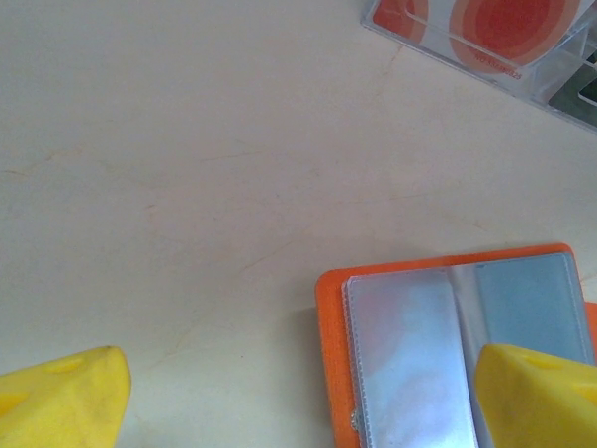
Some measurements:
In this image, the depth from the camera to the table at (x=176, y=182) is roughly 159 mm.
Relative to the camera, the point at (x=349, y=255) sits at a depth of 170 mm.
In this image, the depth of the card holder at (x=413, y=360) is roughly 154 mm.
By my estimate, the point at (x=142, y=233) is 152 mm from the camera.
